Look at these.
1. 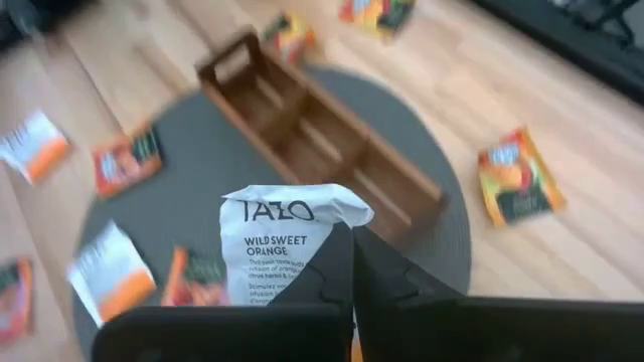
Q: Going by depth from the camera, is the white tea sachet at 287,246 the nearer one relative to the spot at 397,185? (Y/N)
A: Y.
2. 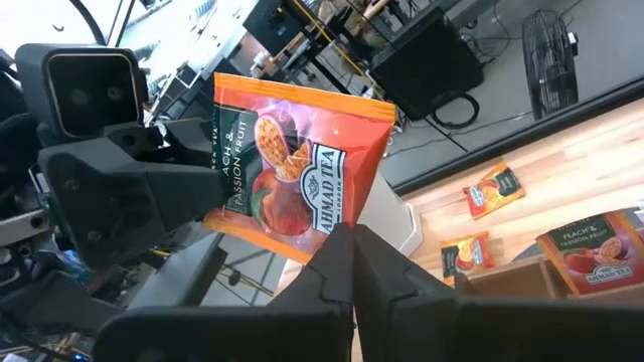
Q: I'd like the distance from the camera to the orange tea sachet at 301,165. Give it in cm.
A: 11.3 cm.
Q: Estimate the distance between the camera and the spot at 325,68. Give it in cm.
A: 354.6 cm.
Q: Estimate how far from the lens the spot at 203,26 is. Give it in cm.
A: 445.7 cm.
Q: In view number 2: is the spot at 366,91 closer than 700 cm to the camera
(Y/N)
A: Y.
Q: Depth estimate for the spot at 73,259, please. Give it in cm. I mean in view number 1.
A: 32.3 cm.
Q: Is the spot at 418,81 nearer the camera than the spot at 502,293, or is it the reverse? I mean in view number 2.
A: The spot at 502,293.
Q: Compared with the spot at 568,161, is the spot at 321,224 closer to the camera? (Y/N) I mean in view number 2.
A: Y.
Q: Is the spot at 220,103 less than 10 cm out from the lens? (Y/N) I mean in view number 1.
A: N.
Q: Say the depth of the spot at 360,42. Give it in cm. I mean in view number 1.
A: 36.5 cm.
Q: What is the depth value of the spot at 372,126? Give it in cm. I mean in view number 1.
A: 32.3 cm.
